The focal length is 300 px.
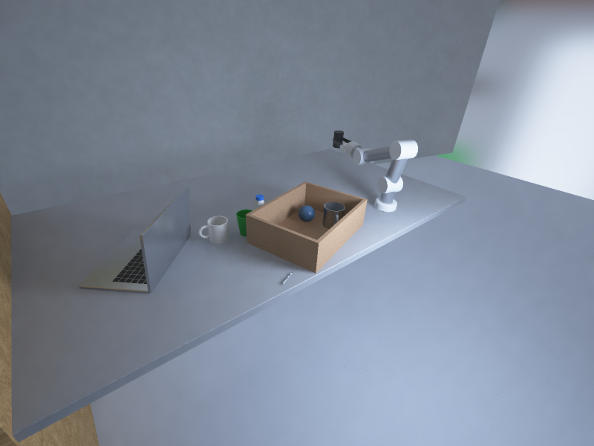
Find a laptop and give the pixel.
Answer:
(155, 252)

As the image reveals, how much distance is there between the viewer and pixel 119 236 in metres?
1.121

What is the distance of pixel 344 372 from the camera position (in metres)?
1.610

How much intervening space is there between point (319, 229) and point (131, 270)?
2.253 feet

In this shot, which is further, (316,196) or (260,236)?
(316,196)

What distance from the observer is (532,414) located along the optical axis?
1463 millimetres

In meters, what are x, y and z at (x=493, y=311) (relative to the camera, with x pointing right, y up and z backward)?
(1.346, -0.608, -2.046)

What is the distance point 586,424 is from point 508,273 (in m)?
1.170

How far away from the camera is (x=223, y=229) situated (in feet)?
3.574

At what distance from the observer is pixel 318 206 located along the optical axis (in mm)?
1352

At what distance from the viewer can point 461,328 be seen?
1910 millimetres

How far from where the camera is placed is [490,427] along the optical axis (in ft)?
4.597

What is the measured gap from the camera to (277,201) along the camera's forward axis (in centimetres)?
118.6

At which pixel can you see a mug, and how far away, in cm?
[333, 215], 119.4 cm

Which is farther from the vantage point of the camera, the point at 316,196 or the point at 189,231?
the point at 316,196

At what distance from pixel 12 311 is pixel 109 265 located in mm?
246

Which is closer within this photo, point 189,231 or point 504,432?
point 189,231

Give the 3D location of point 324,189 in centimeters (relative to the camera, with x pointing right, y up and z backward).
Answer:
(12.1, 14.7, -129.7)

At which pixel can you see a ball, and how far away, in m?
(306,213), 1.226 m

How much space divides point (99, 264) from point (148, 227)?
0.310 m
